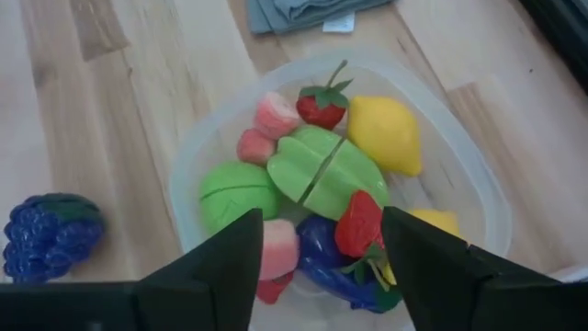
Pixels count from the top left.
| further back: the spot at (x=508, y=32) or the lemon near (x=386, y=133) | spot at (x=508, y=32) |
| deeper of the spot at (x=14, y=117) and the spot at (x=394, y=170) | spot at (x=14, y=117) |
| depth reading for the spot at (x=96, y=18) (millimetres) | 262 |
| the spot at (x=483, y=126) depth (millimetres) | 223 |
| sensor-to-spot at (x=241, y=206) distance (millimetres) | 169 |
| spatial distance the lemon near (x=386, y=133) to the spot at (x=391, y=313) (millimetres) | 117 |
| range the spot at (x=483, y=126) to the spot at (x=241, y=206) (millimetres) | 188 |
